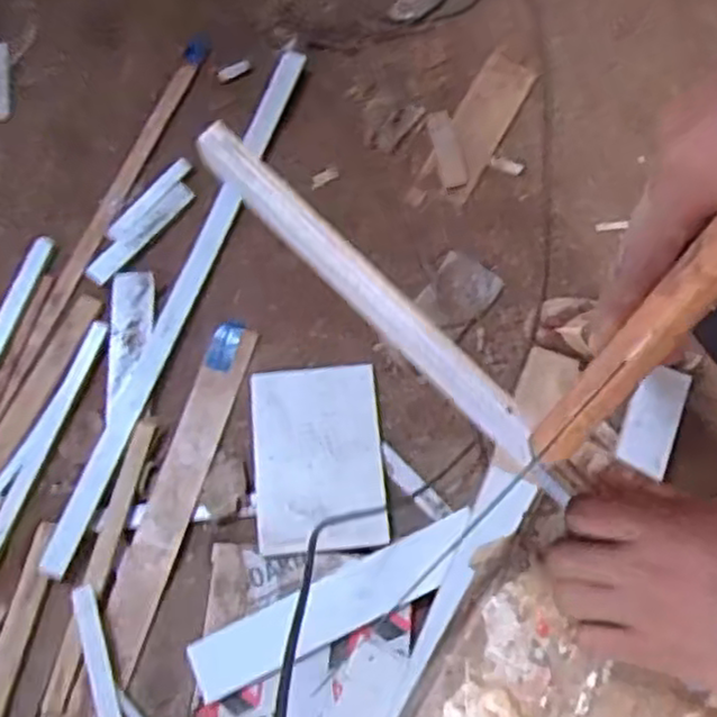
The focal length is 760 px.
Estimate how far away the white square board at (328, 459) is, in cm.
121.4
